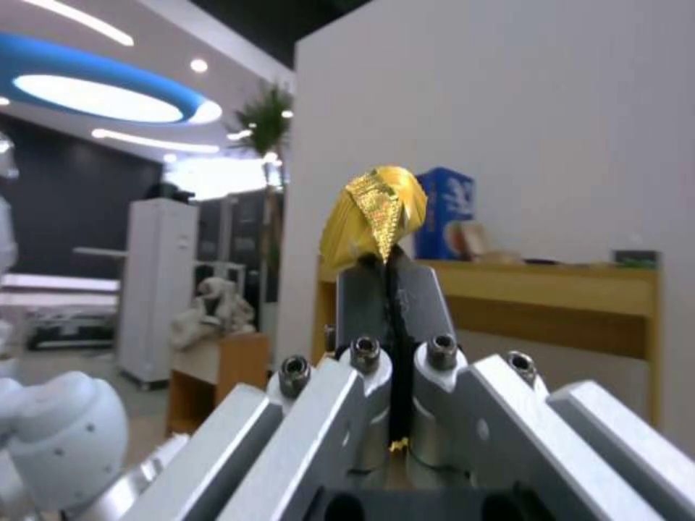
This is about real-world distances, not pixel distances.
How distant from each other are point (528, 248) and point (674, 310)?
0.54 m

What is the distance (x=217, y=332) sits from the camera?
69.84 inches

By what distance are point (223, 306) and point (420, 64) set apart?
4.970 ft

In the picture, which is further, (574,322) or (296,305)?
(296,305)

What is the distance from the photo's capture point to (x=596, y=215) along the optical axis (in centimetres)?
148.1

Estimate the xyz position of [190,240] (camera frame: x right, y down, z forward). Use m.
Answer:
(-1.304, -0.125, 2.926)

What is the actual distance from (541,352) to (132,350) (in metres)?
2.86

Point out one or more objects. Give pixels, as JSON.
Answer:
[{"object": "scrap", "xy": [373, 213]}]

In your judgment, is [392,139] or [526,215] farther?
[392,139]

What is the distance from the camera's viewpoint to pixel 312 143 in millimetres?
2738

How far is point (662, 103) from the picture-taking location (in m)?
1.36

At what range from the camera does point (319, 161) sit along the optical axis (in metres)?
2.67

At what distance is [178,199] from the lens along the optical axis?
304.6 centimetres

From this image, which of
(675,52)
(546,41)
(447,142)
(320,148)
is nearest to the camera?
(675,52)

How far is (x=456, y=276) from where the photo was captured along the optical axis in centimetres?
140.1

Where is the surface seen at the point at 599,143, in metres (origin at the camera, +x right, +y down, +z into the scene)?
(1.058, -0.369, 1.477)

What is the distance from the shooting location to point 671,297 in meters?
1.34

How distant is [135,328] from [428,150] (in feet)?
8.01
